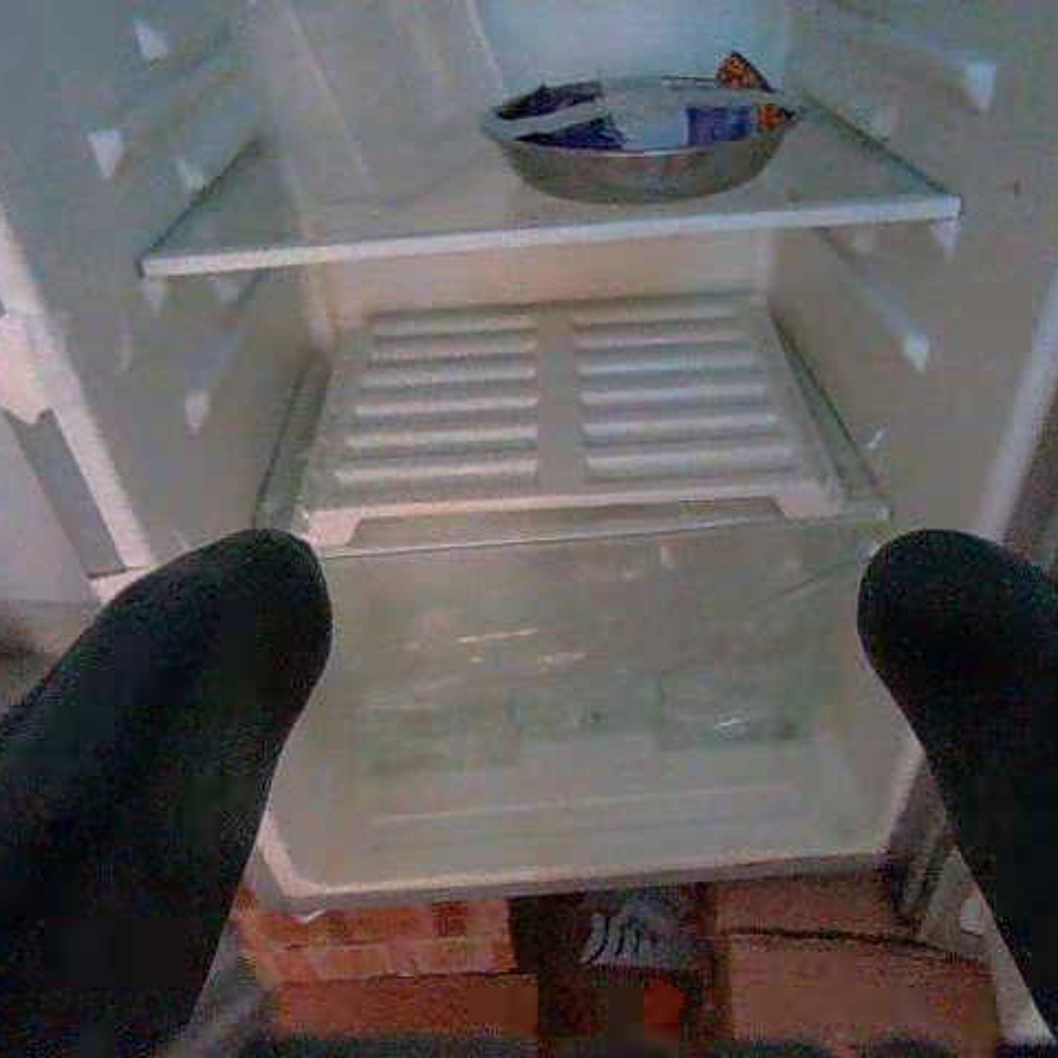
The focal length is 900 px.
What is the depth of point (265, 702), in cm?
8.9
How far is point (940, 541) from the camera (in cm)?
9.8
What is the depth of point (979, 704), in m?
0.09
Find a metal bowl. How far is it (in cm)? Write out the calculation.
Position in the image: (578, 175)
Edges: (498, 147), (769, 158)
Apparent span = √((769 − 498)² + (158 − 147)²) = 271 px
Real span ≈ 12.6 cm
Distance = focal length × real span / apparent span = 900 × 12.6 / 271 = 41.8 cm
